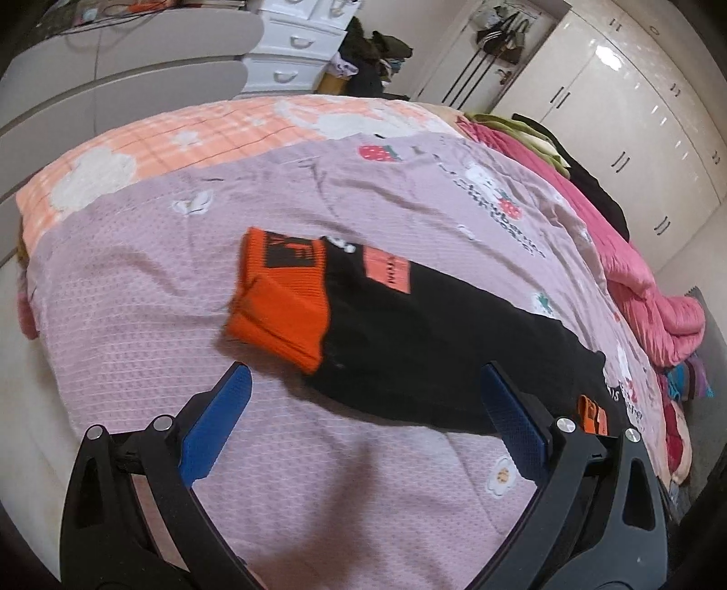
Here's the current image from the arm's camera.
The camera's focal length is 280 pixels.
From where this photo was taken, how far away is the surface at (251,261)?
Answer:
About 5.9 inches.
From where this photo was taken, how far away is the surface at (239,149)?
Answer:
About 9.2 inches.
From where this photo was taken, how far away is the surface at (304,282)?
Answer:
About 6.2 inches.
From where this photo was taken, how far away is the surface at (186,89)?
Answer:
About 23.8 inches.
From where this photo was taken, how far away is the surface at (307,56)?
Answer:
About 36.9 inches.
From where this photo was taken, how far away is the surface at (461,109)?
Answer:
About 98.3 inches.
